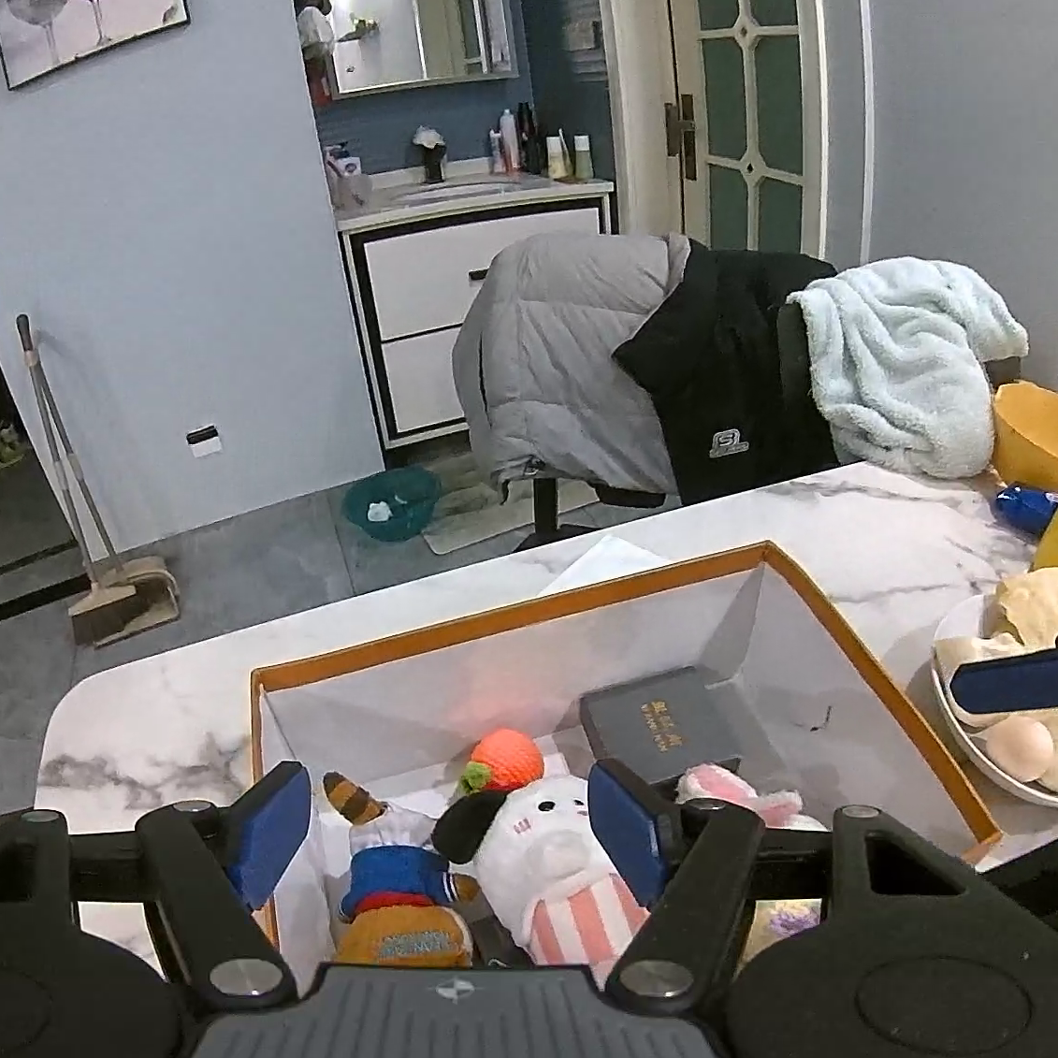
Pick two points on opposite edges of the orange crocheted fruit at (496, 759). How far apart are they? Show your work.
Real size ≈ 3.8 cm
Endpoints: (471, 757), (543, 763)
Size in pixels = √((543 − 471)² + (763 − 757)²) = 72 px
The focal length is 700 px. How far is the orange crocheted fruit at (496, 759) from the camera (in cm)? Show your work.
Distance = focal length × real size ÷ size in pixels = 700 × 3.8 ÷ 72 = 36.9 cm
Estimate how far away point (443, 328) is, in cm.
166.9
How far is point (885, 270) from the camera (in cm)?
57.4
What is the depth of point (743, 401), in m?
0.723
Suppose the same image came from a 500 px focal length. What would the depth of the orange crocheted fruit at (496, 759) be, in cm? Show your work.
Distance = focal length × real size ÷ size in pixels = 500 × 3.8 ÷ 72 = 26.4 cm
